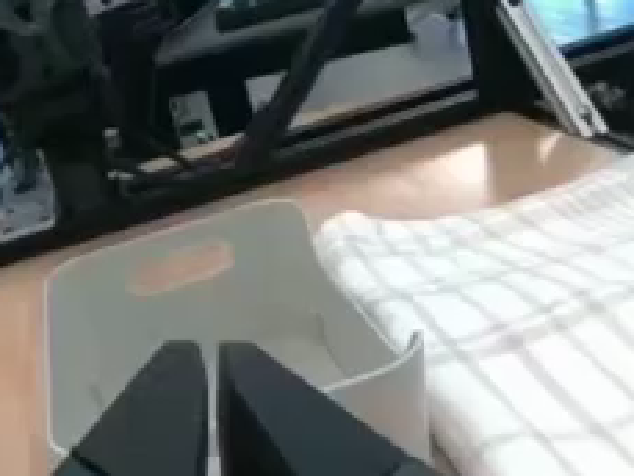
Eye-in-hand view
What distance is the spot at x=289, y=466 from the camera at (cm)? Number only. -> 7.6
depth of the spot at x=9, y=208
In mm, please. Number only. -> 776
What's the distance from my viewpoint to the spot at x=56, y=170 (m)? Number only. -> 0.722
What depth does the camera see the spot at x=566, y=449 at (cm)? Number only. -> 36.4
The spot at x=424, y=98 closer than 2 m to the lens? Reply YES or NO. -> YES
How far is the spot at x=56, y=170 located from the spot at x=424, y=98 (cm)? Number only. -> 33.7
